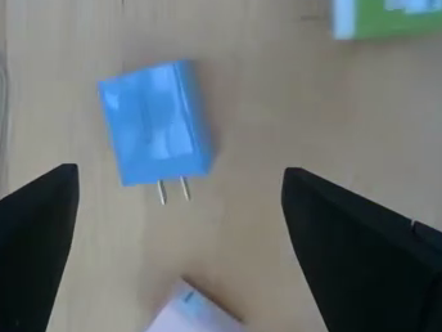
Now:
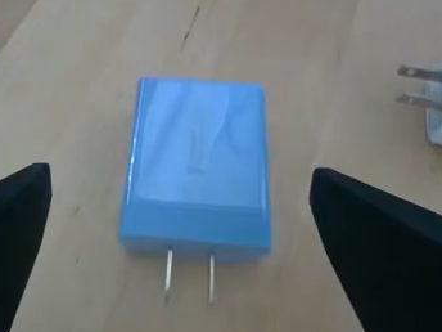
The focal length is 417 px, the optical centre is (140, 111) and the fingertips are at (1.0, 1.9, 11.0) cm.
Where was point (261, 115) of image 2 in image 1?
[178, 87]
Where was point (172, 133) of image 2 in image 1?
[129, 118]
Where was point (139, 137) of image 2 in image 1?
[111, 128]
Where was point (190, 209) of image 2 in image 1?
[156, 161]
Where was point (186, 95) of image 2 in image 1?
[128, 90]
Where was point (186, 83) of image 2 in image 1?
[125, 79]
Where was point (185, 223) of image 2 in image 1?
[157, 169]
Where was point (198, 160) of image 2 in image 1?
[149, 131]
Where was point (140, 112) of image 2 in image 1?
[105, 111]
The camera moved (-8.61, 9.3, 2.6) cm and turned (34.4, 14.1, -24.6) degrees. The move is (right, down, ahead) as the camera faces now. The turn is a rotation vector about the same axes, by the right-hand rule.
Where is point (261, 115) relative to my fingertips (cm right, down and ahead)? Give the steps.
In image 1: (178, 87)
Lens distortion: small
Corrected for the turn = (178, 87) rotated by (-34.4, -14.1, 24.6) degrees = (18, 354)
Disparity in x = 18 - 261 = -243 px
Pixels from centre = 18 - 140 = -122 px
Depth = (focal length × move right - pixels from centre × move ahead) / disparity = (417 × (-8.61) - (-122) × 2.6) / (-243) = (-3590.37 - (-317.2)) / (-243) = -3273.17 / (-243) = 13.5 cm
Right of the camera = (x - centre x) × depth / focal length = (261 - 140) × 13.5 / 417 = 3.9 cm
Down from the camera = (y - centre y) × depth / focal length = (115 - 111) × 13.5 / 417 = 0.1 cm
Offset = (right, down, depth) - fingertips = (3.9, 0.1, 13.5) - (1.0, 1.9, 11.0) = (2.9, -1.8, 2.5) cm
Between the fingers? no
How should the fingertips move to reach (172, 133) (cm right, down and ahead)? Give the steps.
In image 1: (129, 118)
Lens distortion: small
Corrected for the turn = (129, 118) rotated by (-34.4, -14.1, 24.6) degrees = (-58, 371)
Disparity in y = 371 - 133 = 238 px
Pixels from centre = 371 - 111 = 260 px
Depth = (focal length × move down - pixels from centre × move ahead) / disparity = (417 × 9.3 - 260 × 2.6) / 238 = (3878.1 - 676) / 238 = 3202.1 / 238 = 13.5 cm
Right of the camera = (x - centre x) × depth / focal length = (172 - 140) × 13.5 / 417 = 1.0 cm
Down from the camera = (y - centre y) × depth / focal length = (133 - 111) × 13.5 / 417 = 0.7 cm
Offset = (right, down, depth) - fingertips = (1.0, 0.7, 13.5) - (1.0, 1.9, 11.0) = (0.0, -1.2, 2.5) cm
Between the fingers? no
